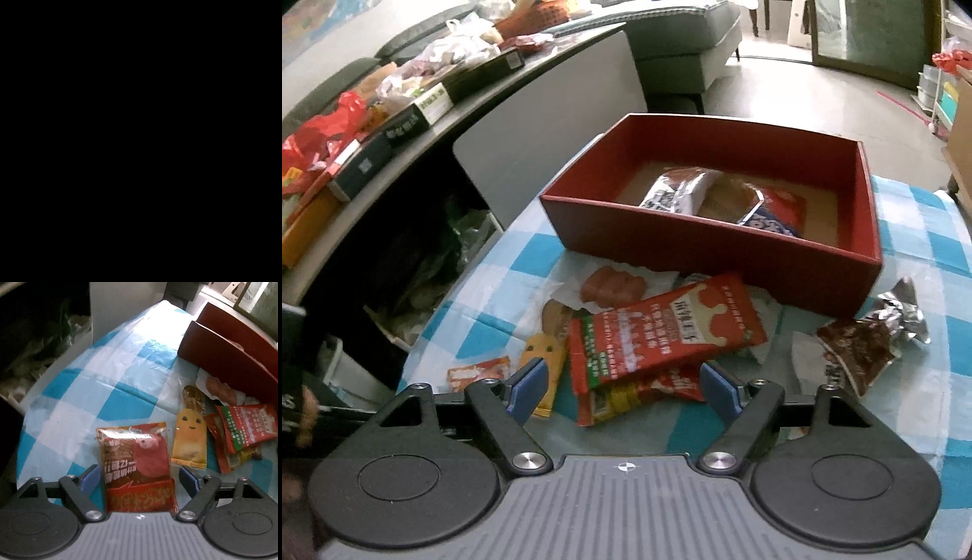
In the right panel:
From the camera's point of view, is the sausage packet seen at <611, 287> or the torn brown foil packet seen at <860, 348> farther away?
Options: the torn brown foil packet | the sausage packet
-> the sausage packet
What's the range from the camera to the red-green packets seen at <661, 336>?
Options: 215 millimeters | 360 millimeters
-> 215 millimeters
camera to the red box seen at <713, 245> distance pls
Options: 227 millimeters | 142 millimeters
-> 227 millimeters
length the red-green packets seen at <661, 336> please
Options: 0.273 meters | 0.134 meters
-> 0.134 meters
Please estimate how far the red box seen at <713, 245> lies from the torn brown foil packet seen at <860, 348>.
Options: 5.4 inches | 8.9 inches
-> 5.4 inches
